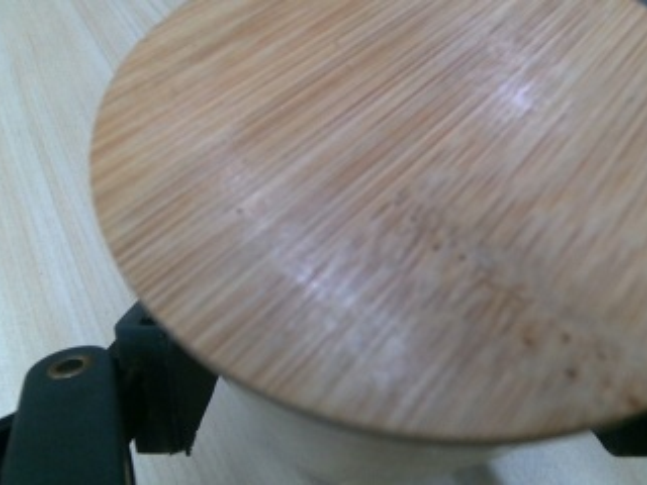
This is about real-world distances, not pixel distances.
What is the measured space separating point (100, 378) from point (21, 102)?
0.548 feet

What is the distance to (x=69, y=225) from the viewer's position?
0.152 m

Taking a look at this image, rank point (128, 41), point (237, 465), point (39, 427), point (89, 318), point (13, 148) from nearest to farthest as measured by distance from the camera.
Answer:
point (39, 427) → point (237, 465) → point (89, 318) → point (13, 148) → point (128, 41)

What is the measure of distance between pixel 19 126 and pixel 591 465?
0.227 m

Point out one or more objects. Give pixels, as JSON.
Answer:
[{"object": "bamboo lid", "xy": [433, 213]}]

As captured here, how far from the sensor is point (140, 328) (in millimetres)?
73

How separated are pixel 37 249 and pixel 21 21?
135 millimetres

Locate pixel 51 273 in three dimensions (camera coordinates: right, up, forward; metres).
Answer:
(-0.087, -0.010, 0.143)

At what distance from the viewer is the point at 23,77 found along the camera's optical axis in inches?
7.54

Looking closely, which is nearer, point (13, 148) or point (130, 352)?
point (130, 352)

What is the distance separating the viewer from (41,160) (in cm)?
16.7

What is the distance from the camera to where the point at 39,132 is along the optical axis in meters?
0.174

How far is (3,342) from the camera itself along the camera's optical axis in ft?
0.433

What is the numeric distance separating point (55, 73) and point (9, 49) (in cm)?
3.1

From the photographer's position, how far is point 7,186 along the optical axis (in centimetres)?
16.1

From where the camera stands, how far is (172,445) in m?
0.078

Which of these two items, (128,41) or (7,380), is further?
(128,41)

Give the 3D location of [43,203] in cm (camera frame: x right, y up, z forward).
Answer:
(-9.9, 1.4, 15.7)
